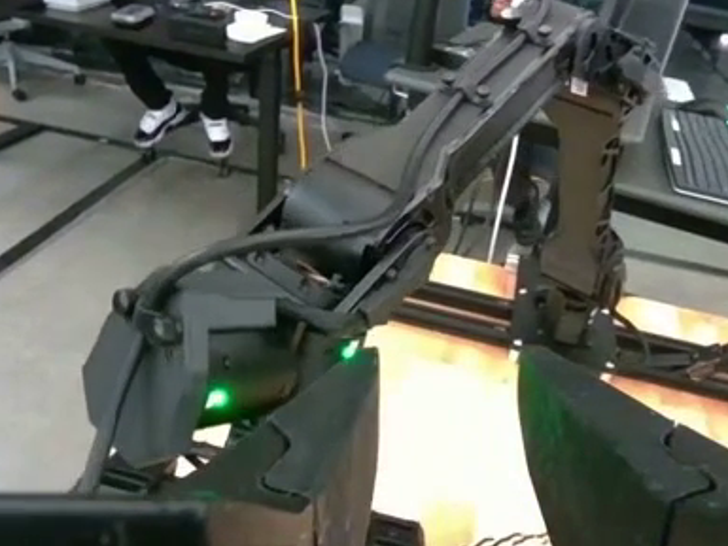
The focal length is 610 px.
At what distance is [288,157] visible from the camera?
8.554ft

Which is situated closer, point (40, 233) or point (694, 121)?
point (694, 121)

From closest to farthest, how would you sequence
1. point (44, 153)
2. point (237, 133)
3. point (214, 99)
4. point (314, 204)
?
point (314, 204)
point (214, 99)
point (44, 153)
point (237, 133)

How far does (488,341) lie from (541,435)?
0.634 meters

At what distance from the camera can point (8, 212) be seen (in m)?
2.277

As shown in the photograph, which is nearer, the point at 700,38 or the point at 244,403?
the point at 244,403

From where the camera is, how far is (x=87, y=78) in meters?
3.343

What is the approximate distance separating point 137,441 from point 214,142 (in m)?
2.485

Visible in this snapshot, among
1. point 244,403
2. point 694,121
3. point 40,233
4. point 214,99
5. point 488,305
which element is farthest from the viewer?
point 214,99

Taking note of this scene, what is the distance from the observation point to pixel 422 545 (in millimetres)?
332

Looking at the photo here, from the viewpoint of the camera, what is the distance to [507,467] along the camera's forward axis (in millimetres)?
571

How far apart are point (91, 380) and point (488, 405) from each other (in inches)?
17.60

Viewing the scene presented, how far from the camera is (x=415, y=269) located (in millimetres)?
297

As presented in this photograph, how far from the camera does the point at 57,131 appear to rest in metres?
2.835

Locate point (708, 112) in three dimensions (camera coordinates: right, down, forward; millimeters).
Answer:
(731, -341, 1259)

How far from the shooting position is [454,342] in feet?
2.327

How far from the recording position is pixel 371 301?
11.09 inches

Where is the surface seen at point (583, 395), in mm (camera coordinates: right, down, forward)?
(30, 17, 82)

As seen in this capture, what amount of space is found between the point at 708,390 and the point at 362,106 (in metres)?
2.482

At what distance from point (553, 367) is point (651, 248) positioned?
2721 millimetres

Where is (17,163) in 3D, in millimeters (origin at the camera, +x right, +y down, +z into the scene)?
(-1420, -451, 2576)

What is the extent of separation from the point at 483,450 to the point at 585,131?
1.012 ft

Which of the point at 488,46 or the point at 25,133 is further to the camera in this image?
the point at 25,133
